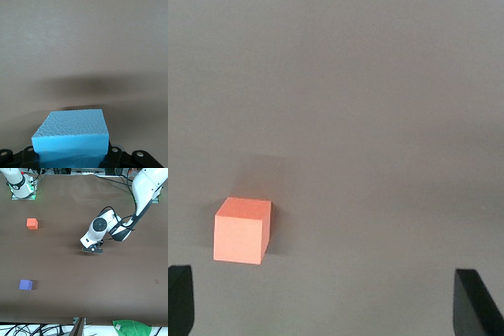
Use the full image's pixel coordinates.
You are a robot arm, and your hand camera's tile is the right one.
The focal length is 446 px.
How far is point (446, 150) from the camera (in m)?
0.598
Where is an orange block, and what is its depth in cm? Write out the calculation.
Location: (242, 229)
Edge pixels: (238, 261), (244, 199)
Size in pixels = √((244 - 238)² + (261 - 199)²) = 62 px
Real size ≈ 8.1 cm
Distance from the camera = focal length · real size / size in pixels = 446 · 8.1 / 62 = 58.3 cm
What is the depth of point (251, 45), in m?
0.560
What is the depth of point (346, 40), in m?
0.560
